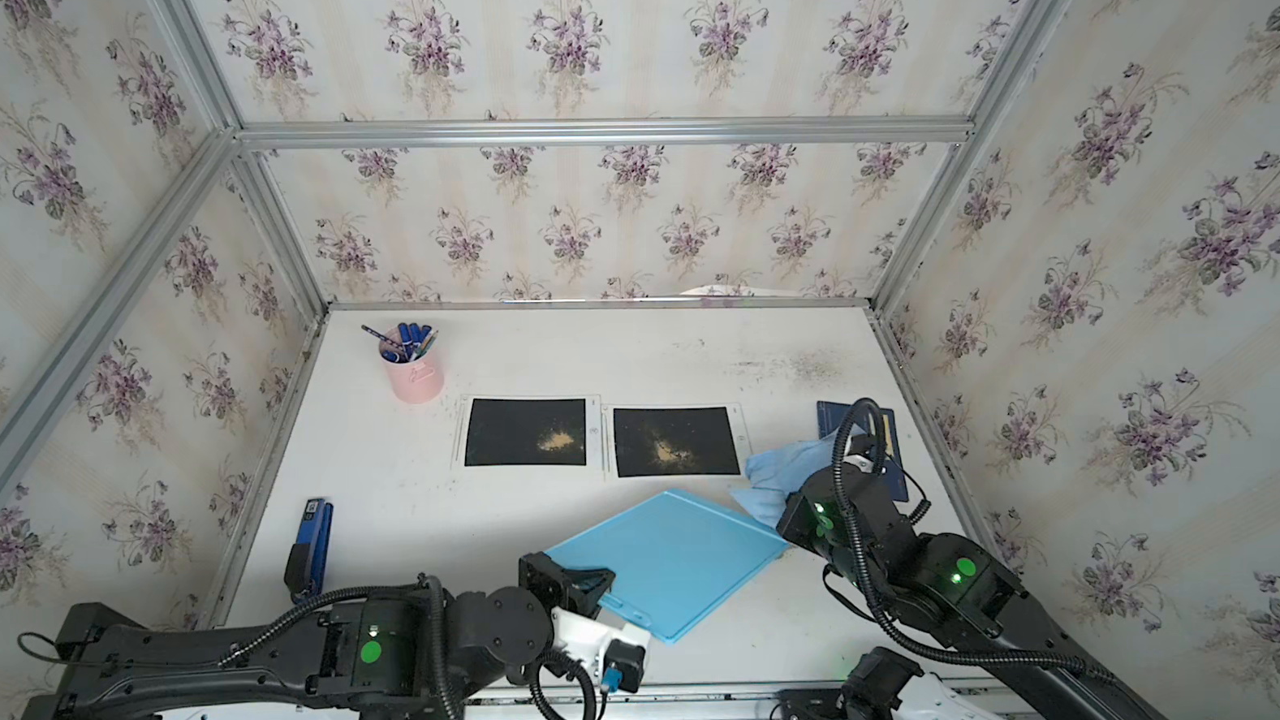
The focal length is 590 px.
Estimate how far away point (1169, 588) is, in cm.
69.9
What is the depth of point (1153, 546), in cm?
71.7
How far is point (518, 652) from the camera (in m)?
0.438
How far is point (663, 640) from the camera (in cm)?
53.9
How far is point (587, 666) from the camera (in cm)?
50.7
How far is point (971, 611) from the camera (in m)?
0.475
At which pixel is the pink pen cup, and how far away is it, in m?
(418, 380), 1.019 m
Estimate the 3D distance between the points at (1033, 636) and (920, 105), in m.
0.830
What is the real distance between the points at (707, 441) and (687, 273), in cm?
39.8
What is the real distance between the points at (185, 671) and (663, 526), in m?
0.507
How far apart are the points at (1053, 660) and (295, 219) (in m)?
1.220
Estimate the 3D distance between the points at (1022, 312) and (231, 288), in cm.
125.4
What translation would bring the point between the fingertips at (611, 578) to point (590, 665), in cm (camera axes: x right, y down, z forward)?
-2.4, 2.7, -12.8
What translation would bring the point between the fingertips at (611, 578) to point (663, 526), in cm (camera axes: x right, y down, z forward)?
7.2, -2.2, 12.1
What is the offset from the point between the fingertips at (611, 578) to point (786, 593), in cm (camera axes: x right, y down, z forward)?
18.2, 1.0, -1.6
